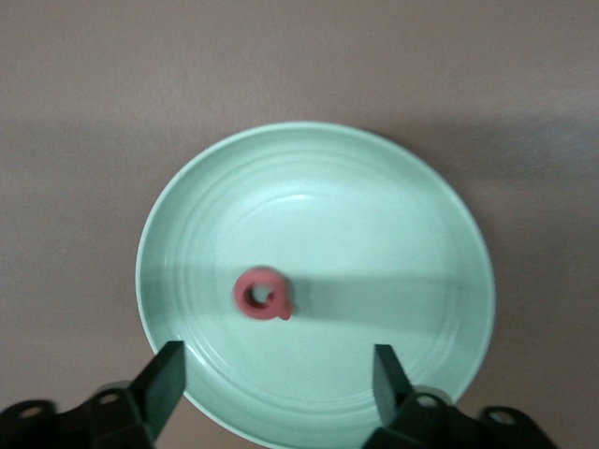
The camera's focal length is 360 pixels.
Q: Q: distance between the spot at <434, 51> and the spot at <384, 16> (centimetres)? Leave out the unit.
A: 3.2
Q: Is the spot at <425, 62> more remote from the camera than the spot at <216, 364>? (yes/no)
A: no
Q: Report the depth value at the spot at <542, 49>. Use centimetres. Leave out the unit.
A: 17.8
Q: Which is nearer to the camera, would you say: the spot at <132, 126> or the spot at <581, 165>?
A: spot at <581, 165>
Q: How far back from the lens is the spot at <434, 51> (centimetres)? Leave out the unit.
A: 18.5
Q: Would the spot at <384, 16> be more than 45 centimetres from the camera in this shot? (yes/no)
A: no
Q: Quick check: how far is the spot at <216, 364> from the spot at <425, 62> (centimetres)? Leave out the unit.
A: 21.9
Q: How far apart, point to point, are the spot at <132, 126> and the spot at <581, 165> (centimetres)? Leave out the unit.
A: 25.2
